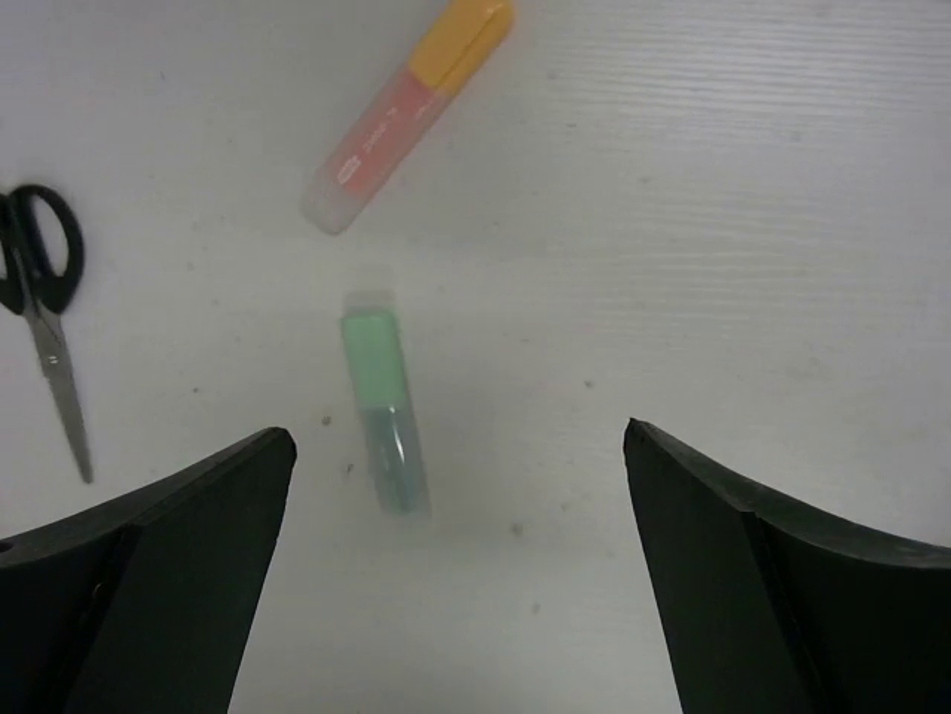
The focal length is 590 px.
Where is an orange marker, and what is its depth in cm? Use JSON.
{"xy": [470, 29], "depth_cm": 23.4}
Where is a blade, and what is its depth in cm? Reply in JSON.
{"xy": [45, 323], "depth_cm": 30.7}
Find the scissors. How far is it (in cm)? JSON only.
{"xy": [37, 293], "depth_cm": 30.0}
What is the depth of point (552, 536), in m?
0.30
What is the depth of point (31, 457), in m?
0.33
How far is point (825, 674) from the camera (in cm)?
6.7
